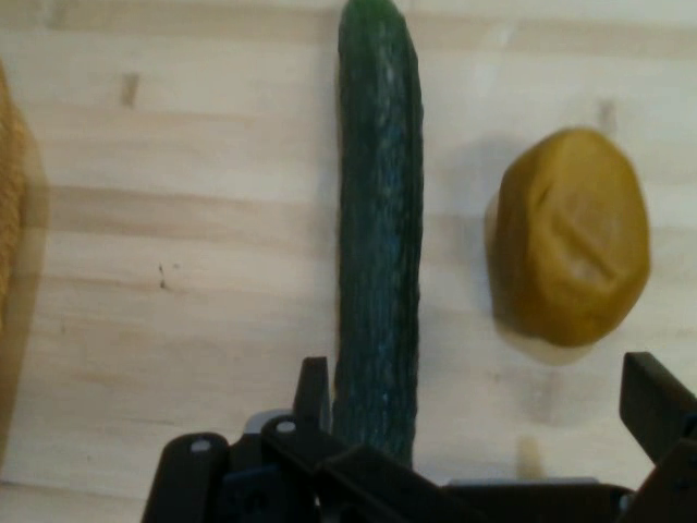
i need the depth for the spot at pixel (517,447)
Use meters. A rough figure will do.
Somewhere near 0.27 meters.
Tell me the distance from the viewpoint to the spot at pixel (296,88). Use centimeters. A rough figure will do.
Estimated at 34 centimeters.
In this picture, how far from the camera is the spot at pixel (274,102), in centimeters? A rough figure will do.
Maybe 34 centimeters.
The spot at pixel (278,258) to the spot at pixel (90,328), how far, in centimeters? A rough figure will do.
Estimated: 9 centimeters.
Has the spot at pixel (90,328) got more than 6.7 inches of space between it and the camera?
yes
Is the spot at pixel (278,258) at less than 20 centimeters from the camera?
no
